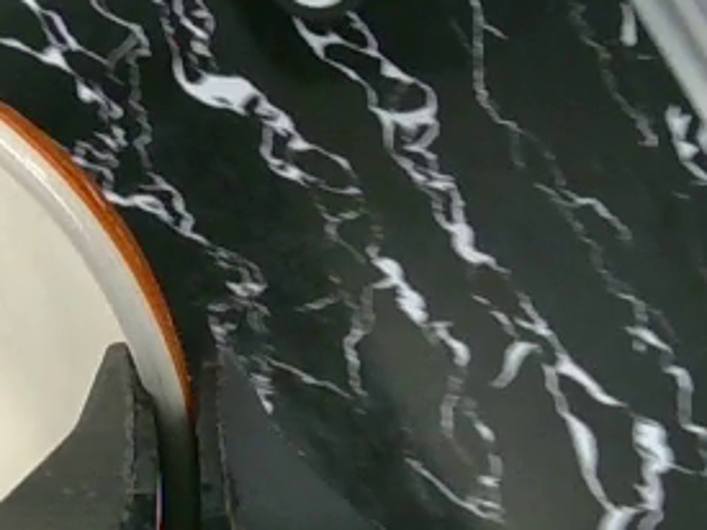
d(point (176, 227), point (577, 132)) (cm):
17.3
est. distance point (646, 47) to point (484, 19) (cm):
7.1
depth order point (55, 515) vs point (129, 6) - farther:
point (129, 6)
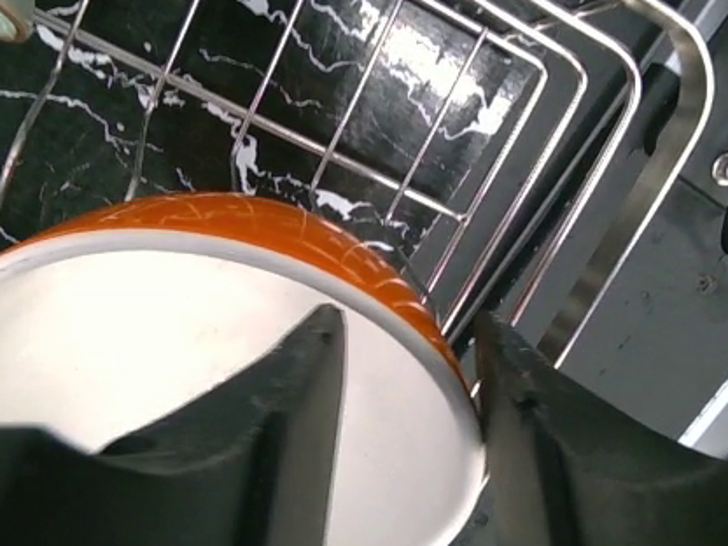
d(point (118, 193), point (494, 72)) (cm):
15.2
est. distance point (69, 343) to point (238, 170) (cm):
12.1
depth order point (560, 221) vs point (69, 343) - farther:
point (560, 221)
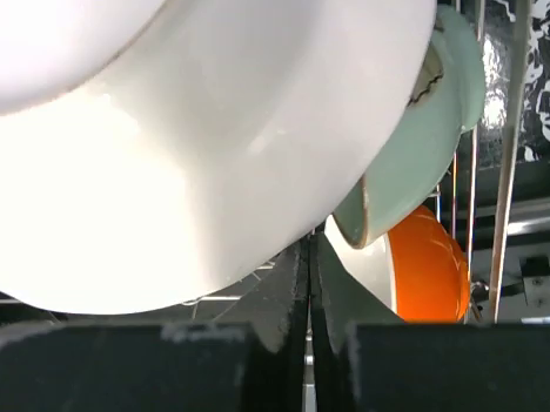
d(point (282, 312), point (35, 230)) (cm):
5.5
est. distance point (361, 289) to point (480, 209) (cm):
23.6
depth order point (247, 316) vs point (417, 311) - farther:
point (417, 311)
